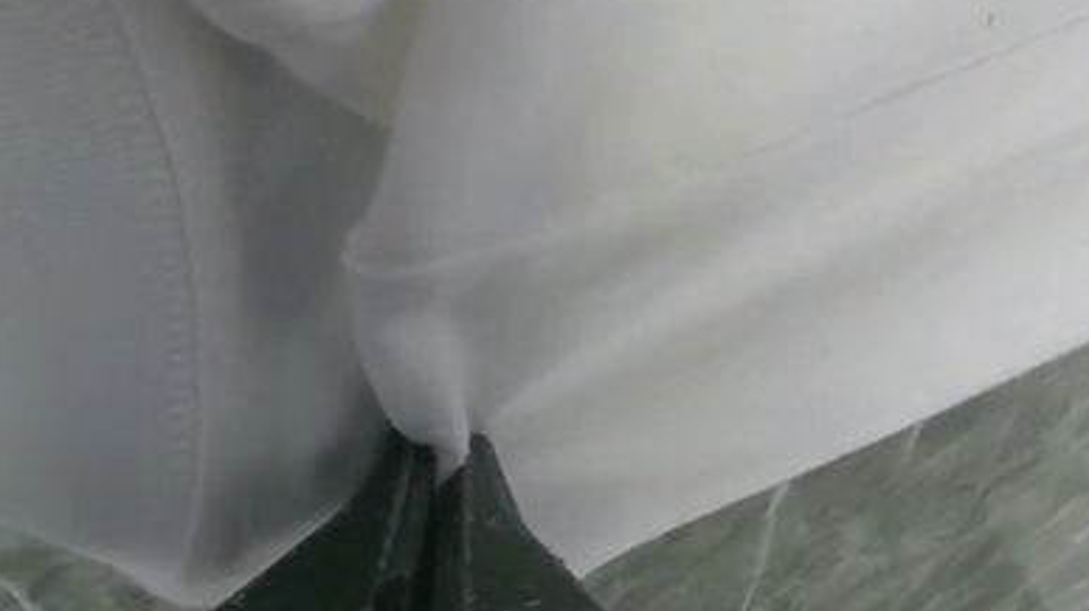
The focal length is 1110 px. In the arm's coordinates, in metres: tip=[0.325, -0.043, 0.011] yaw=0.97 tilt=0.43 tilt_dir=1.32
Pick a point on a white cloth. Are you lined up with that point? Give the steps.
White cloth: at (772, 38)
Spot straight below the gripper: (436, 433)
Offset right in the picture ≈ 0.044 m
Offset up in the picture ≈ 0.051 m
Picture right, in the arm's axes = (cos(yaw), sin(yaw)) = (cos(0.97), sin(0.97)) = (0.565, 0.825)
Picture up, in the arm's axes = (-sin(yaw), cos(yaw)) = (-0.825, 0.565)
Move = offset right · picture right + offset up · picture up = 0.044 · (0.565, 0.825) + 0.051 · (-0.825, 0.565) = (-0.017, 0.065) m
New position = tip + move = (0.325, -0.043) + (-0.017, 0.065) = (0.308, 0.022) m
Distance to move = √((-0.017)² + 0.065²) = 0.067 m
Lined up (within 0.02 m)? 0.067 ≥ 0.02, so no
